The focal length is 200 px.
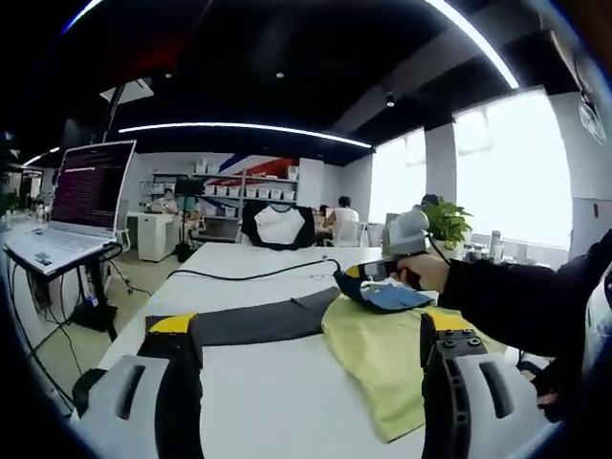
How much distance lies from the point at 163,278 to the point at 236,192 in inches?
129.72

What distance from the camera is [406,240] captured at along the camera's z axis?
12.70 inches

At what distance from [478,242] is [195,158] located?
6.367 metres

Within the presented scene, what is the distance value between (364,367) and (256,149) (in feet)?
18.401

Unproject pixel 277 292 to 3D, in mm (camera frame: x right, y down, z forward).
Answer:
(-90, 166, 491)

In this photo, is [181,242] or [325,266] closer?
[325,266]

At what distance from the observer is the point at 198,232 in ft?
14.183

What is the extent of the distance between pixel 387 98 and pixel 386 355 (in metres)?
2.964

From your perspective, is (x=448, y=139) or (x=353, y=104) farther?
(x=353, y=104)

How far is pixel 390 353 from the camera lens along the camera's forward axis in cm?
25.2

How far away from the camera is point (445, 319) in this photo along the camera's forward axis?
86 millimetres

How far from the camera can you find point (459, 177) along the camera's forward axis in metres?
2.242

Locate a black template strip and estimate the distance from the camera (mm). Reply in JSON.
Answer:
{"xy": [258, 323], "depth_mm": 324}

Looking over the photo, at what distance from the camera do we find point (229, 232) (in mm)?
4855

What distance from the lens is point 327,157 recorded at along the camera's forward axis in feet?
18.114

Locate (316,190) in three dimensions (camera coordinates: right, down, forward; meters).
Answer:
(0.082, -1.003, 5.488)

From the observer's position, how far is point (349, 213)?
3053 mm

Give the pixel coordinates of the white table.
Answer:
(258, 402)
